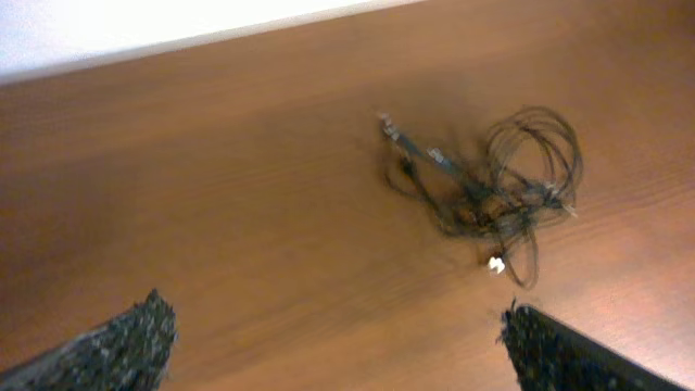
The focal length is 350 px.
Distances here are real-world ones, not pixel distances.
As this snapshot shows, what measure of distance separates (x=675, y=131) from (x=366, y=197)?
433 mm

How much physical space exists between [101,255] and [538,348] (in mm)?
407

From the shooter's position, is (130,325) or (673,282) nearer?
(130,325)

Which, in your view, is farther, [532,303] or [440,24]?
[440,24]

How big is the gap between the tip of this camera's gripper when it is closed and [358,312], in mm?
270

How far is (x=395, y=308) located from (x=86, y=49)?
0.50 m

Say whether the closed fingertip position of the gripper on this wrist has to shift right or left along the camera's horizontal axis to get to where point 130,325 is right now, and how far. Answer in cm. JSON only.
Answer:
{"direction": "left", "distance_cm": 4.6}

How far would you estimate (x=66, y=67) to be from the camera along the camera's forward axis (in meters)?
0.45

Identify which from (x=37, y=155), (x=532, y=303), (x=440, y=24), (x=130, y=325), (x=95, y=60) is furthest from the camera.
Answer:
(x=440, y=24)

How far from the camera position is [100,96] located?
1.438 feet

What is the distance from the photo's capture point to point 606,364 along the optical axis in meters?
0.07

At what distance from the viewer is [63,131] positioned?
41.5cm

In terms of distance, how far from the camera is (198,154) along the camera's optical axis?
41.2 cm

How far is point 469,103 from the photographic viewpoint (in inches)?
18.40

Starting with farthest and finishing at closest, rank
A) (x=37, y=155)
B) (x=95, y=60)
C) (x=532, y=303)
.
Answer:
(x=95, y=60) → (x=37, y=155) → (x=532, y=303)

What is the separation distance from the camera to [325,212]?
393mm

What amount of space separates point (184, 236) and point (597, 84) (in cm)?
57.9

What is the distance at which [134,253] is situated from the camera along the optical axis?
36.2 centimetres

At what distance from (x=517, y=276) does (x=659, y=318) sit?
153mm

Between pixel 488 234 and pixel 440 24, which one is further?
pixel 440 24

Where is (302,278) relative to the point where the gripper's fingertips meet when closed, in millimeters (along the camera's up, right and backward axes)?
(-51, -46, -267)

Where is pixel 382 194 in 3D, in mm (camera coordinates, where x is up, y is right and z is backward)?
(1, 40, -405)

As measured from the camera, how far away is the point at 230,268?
1.187 feet

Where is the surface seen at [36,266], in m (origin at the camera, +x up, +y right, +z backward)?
(-0.071, -0.313, -0.351)

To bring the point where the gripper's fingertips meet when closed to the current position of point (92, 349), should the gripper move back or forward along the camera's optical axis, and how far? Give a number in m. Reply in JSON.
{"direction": "back", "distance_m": 0.029}

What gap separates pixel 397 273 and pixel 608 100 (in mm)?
393

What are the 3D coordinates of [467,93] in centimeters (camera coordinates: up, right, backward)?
(13.8, 16.1, -47.4)
